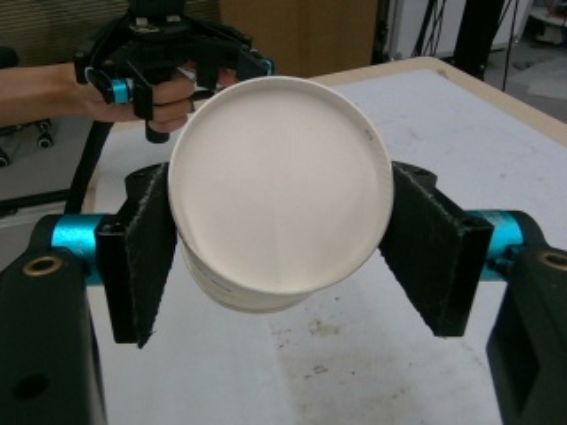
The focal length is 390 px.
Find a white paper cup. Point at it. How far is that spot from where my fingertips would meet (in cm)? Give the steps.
Where the fingertips would meet: at (276, 234), depth ≈ 11.2 cm
White paper cup: at (280, 170), depth ≈ 9.9 cm
Ahead = object depth - fingertip depth = 9.9 - 11.2 = -1.3 cm
Right of the fingertips ≈ 0.0 cm
Down from the fingertips ≈ -1.7 cm
Distance = √(ahead² + right² + down²) = √((-1.3)² + 0.0² + (-1.7)²) = 2.1 cm
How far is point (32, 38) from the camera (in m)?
2.39
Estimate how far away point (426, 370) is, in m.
0.24
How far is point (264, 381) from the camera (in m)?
0.25
